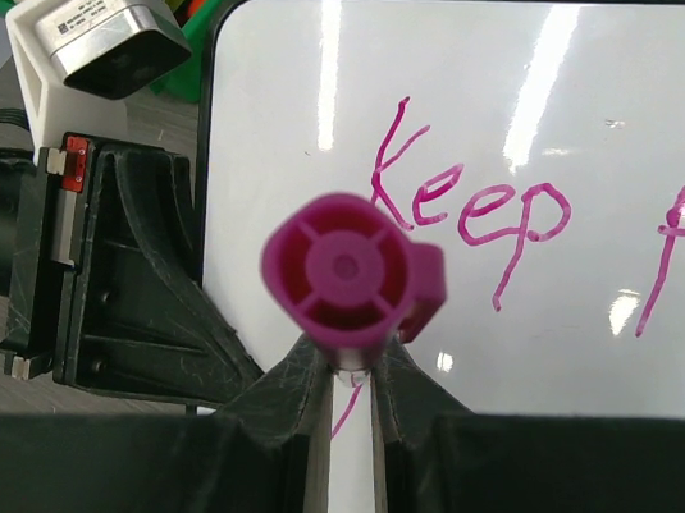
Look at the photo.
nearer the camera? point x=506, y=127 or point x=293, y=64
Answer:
point x=506, y=127
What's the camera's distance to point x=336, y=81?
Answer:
about 18.6cm
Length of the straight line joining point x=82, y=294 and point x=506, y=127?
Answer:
about 16.8cm
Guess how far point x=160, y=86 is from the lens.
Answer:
about 43.7cm
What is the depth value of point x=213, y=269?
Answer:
about 21.8cm
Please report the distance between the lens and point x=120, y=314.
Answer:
about 21.0cm
